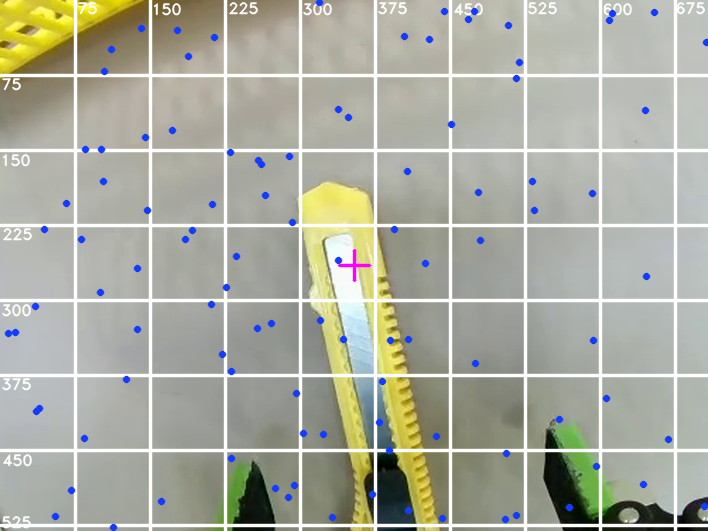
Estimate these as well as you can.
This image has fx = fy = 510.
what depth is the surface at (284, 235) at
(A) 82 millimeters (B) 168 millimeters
(B) 168 millimeters
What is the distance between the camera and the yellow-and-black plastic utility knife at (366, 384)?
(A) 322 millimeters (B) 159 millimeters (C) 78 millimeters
(B) 159 millimeters
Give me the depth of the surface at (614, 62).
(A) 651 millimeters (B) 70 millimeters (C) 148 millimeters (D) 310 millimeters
(C) 148 millimeters
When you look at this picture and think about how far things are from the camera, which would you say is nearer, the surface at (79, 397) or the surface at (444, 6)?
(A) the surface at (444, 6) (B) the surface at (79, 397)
(A) the surface at (444, 6)
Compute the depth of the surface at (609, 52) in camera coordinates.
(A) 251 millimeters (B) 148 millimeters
(B) 148 millimeters
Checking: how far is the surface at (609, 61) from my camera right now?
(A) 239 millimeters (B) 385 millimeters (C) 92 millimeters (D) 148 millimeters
(D) 148 millimeters
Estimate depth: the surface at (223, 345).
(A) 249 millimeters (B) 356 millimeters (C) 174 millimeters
(C) 174 millimeters
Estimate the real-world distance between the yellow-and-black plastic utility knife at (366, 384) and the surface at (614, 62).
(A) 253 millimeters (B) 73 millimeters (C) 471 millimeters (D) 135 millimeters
(D) 135 millimeters
